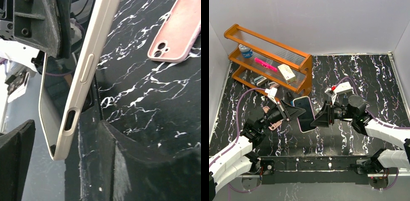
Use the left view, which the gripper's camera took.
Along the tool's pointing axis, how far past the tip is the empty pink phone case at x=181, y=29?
238 mm
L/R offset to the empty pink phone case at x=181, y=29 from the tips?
right: 213 mm
